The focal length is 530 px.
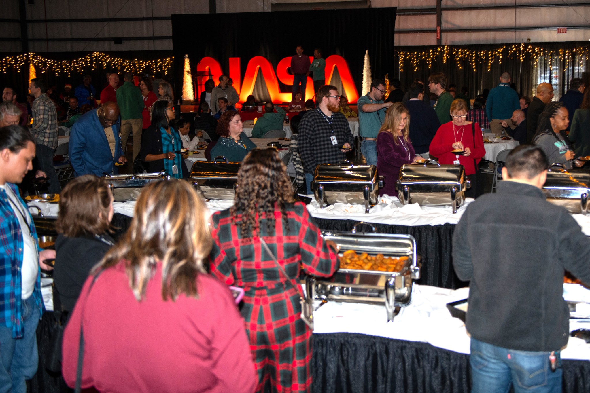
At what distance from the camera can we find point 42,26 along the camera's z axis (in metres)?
14.7

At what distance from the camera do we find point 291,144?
4.21 metres

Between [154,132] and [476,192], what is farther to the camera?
[476,192]

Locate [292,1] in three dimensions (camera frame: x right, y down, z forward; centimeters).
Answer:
(-7, -490, 1324)

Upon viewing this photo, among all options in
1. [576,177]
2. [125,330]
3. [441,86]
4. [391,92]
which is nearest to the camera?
[125,330]

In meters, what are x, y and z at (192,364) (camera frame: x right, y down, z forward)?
(-0.21, 0.34, 1.06)

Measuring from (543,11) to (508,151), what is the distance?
9.04m

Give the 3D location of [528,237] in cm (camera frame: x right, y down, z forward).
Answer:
(65, 12, 146)

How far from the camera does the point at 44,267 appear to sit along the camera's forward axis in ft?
6.65

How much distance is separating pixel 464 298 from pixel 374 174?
121cm

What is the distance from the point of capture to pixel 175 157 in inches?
158

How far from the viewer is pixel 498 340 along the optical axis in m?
1.52

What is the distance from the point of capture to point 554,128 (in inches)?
127

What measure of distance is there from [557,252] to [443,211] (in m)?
1.74

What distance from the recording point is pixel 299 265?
176 cm

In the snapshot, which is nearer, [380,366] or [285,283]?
[285,283]

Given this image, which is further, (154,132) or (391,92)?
(391,92)

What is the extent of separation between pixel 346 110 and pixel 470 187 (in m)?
5.09

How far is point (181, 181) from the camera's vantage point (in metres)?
1.18

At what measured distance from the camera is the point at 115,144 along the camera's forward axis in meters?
4.28

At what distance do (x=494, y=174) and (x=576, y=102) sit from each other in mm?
1256

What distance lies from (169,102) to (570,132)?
11.2 ft

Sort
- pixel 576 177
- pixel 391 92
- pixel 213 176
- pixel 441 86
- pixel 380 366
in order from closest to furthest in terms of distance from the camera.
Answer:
pixel 380 366 → pixel 576 177 → pixel 213 176 → pixel 441 86 → pixel 391 92
